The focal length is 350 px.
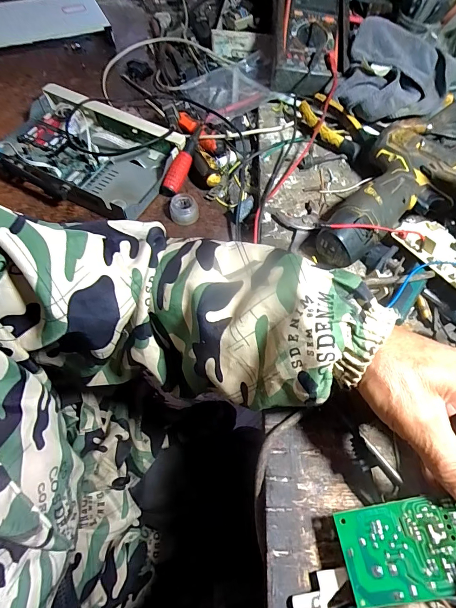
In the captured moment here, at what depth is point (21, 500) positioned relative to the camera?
0.26 m

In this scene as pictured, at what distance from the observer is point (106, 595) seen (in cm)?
45.4

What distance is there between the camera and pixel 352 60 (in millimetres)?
465

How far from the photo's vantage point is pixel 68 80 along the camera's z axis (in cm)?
52.4

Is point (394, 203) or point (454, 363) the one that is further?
point (394, 203)

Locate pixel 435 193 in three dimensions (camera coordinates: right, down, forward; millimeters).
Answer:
(227, -121, 370)

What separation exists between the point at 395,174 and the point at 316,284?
21.3 cm

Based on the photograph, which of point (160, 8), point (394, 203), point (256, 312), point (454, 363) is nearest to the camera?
point (454, 363)

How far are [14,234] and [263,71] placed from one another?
1.520 feet

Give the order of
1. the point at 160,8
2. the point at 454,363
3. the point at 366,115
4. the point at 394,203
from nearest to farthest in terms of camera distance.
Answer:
the point at 454,363, the point at 394,203, the point at 366,115, the point at 160,8

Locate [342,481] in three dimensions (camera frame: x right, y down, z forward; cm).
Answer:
(9.1, 14.0, 27.9)

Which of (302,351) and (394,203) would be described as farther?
(394,203)

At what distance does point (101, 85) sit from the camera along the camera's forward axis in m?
0.53

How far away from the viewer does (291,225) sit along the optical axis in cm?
39.1

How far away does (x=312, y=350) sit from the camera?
230 mm

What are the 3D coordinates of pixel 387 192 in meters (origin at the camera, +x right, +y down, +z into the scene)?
(0.167, -0.116, 0.353)

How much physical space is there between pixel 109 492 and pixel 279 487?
26.4 cm

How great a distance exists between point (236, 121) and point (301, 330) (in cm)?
38.3

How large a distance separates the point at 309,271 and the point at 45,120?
0.45m

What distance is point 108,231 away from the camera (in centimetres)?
34.1

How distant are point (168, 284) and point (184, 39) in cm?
47.4

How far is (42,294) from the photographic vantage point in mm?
249

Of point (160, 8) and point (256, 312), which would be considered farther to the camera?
point (160, 8)
